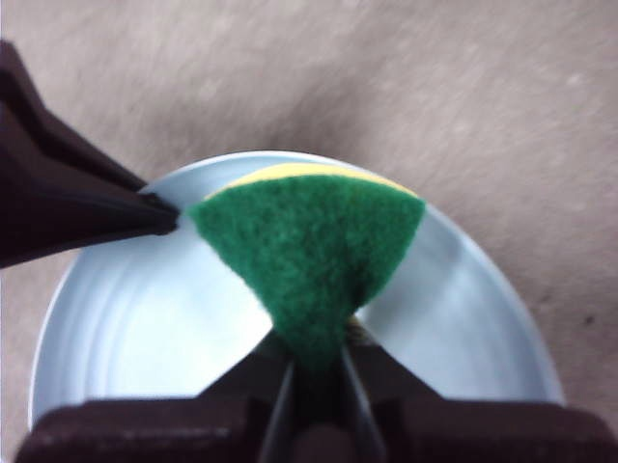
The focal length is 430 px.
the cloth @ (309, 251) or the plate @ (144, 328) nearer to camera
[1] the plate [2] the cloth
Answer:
[2] the cloth
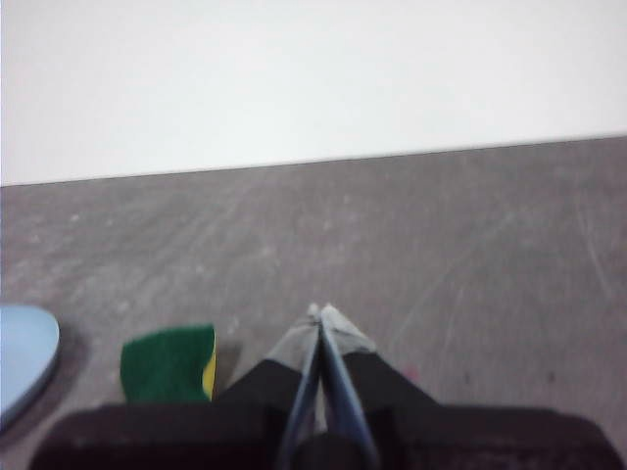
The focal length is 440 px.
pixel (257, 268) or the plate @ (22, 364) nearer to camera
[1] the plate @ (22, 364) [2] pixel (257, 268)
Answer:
[1] the plate @ (22, 364)
